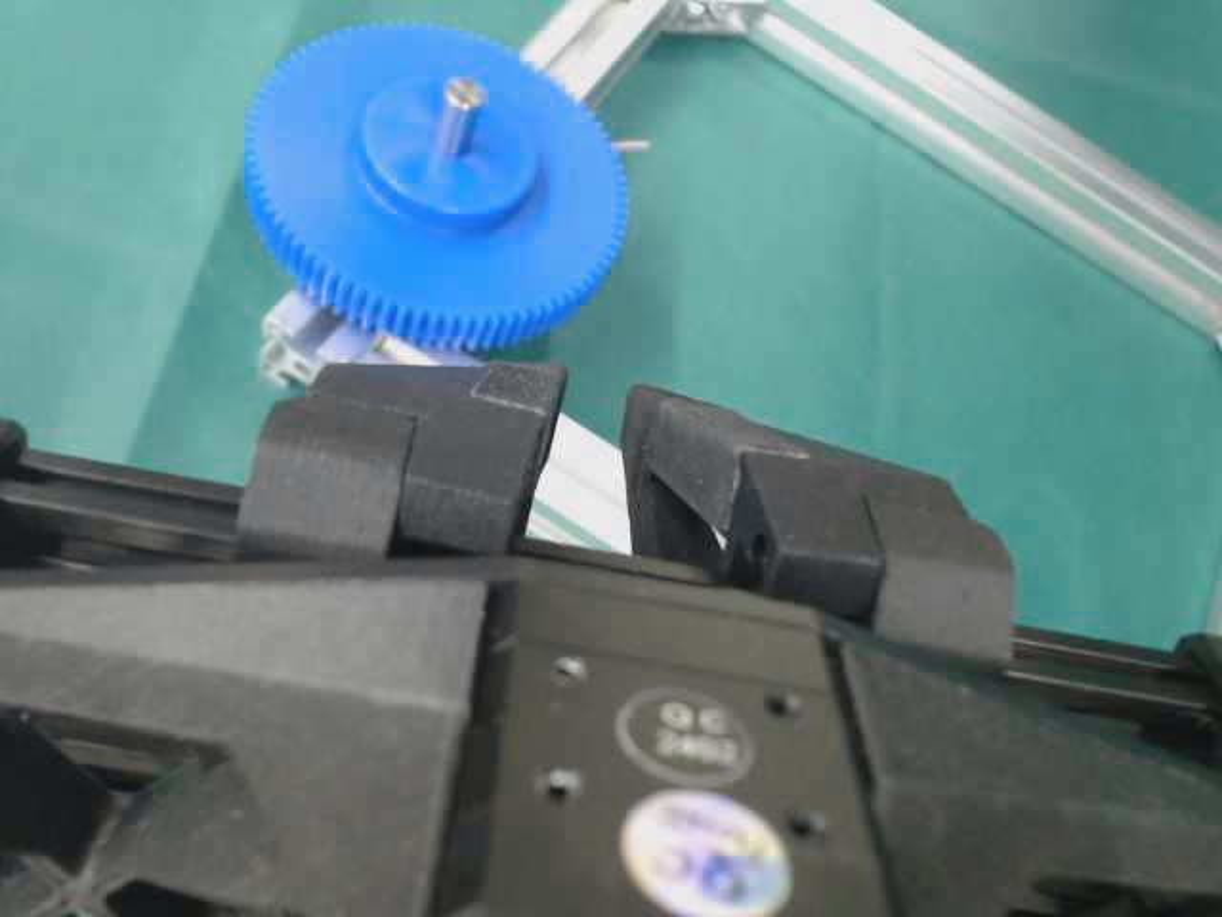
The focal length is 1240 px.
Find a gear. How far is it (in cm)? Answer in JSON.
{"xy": [436, 188], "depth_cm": 34.9}
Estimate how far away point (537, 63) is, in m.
0.418
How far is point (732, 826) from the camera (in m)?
0.079
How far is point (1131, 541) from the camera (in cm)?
43.0
